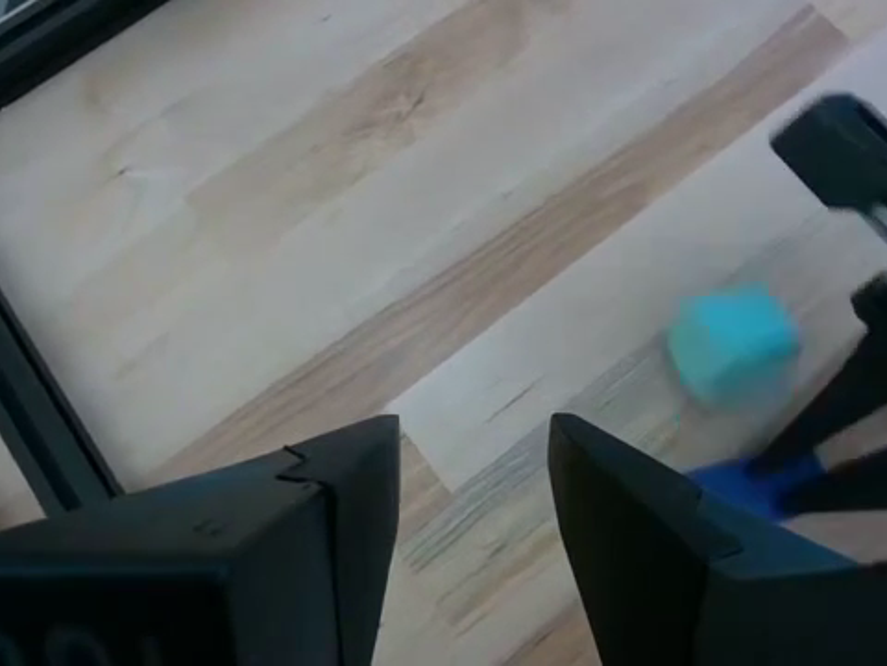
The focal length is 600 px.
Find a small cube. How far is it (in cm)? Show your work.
Pixel: (743, 352)
Endpoints: (718, 292), (751, 392)
Span in the image = √((751 - 718)² + (392 - 292)²) = 105 px
Real span ≈ 4.1 cm
Depth = focal length · real span / span in the image = 600 · 4.1 / 105 = 23.4 cm
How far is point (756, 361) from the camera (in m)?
0.216
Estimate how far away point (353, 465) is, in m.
0.076
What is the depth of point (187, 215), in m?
0.262
